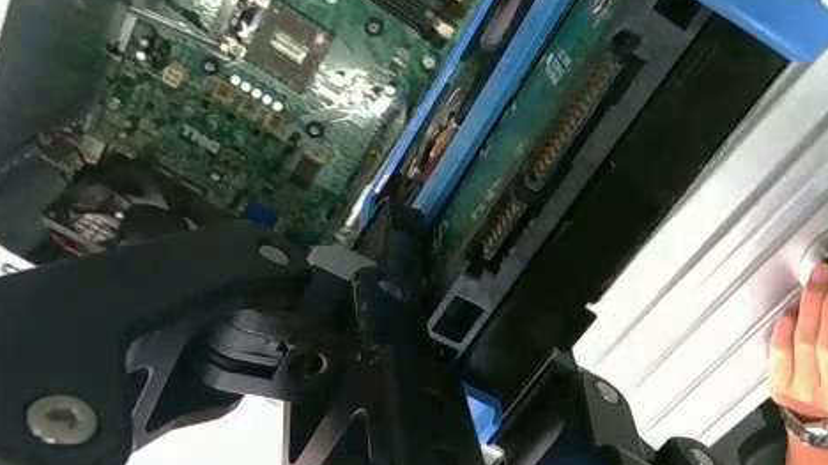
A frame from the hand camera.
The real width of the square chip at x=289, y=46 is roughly 4.0 centimeters.
